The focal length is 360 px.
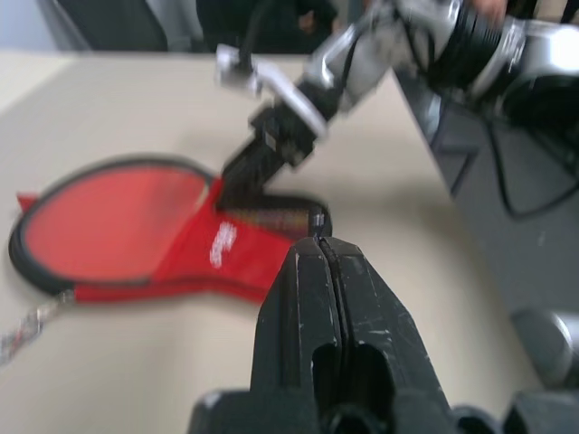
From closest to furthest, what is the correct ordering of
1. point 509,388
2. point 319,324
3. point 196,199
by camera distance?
point 319,324 → point 509,388 → point 196,199

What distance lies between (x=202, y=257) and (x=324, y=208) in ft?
0.428

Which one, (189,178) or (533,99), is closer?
(533,99)

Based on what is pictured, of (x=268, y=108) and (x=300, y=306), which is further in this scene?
(x=268, y=108)

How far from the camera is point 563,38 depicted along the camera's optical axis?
27.2 centimetres

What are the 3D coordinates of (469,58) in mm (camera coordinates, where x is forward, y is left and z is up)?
(283, -144, 128)

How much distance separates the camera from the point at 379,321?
0.064 meters

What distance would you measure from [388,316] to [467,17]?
291mm

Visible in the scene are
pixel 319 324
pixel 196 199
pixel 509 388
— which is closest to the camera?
pixel 319 324

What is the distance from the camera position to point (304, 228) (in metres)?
0.337

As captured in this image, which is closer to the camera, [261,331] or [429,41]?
[261,331]

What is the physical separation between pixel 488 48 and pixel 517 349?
23.8 cm

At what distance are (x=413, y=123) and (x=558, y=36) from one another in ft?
0.814

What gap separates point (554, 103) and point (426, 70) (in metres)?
0.103

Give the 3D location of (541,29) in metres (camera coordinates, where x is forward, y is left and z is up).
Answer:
(0.281, -0.200, 0.150)

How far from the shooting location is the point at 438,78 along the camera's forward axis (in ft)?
0.984

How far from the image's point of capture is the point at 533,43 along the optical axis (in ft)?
0.913

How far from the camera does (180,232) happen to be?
13.33 inches

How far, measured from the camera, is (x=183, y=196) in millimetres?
384

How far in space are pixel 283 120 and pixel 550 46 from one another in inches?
8.49

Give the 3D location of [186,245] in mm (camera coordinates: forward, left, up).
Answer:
(324, 92, -25)

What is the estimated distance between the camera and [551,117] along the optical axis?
11.62 inches

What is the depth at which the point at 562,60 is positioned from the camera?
0.269m
